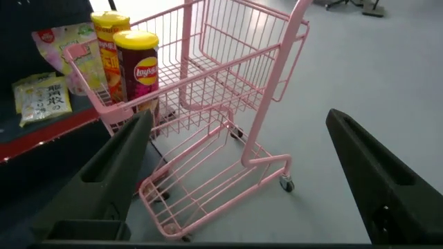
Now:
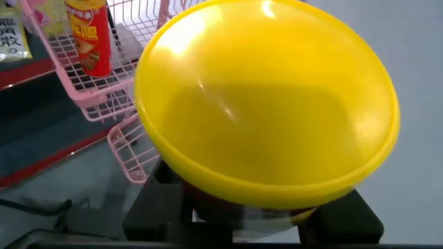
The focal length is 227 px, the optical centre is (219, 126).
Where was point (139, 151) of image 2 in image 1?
[172, 202]
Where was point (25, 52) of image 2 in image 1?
[67, 108]
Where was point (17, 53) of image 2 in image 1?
[60, 109]
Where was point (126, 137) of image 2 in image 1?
[157, 189]
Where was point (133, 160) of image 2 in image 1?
[166, 212]
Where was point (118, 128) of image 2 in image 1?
[150, 180]
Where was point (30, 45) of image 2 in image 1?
[72, 102]
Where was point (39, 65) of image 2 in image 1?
[77, 117]
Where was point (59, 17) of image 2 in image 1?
[97, 75]
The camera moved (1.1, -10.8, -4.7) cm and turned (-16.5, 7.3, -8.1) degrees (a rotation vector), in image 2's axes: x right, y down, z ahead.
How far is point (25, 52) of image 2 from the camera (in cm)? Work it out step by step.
Match in image 1: (67, 108)
Lens distortion: small
With the camera's turn undone = (67, 108) rotated by (16.5, -7.3, 8.1) degrees = (14, 4)
Disparity in y = 4 - 52 = -48 px
Pixels from centre = 4 - 126 = -122 px
Depth = (focal length · move down - pixels from centre · move ahead) / disparity = (227 · (-10.8) - (-122) · (-4.7)) / (-48) = (-2451.6 - 573.4) / (-48) = -3025 / (-48) = 63.0 cm
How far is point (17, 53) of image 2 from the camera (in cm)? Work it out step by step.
Match in image 1: (60, 109)
Lens distortion: small
With the camera's turn undone = (60, 109) rotated by (16.5, -7.3, 8.1) degrees = (5, 4)
Disparity in y = 4 - 53 = -49 px
Pixels from centre = 4 - 126 = -122 px
Depth = (focal length · move down - pixels from centre · move ahead) / disparity = (227 · (-10.8) - (-122) · (-4.7)) / (-49) = (-2451.6 - 573.4) / (-49) = -3025 / (-49) = 61.7 cm
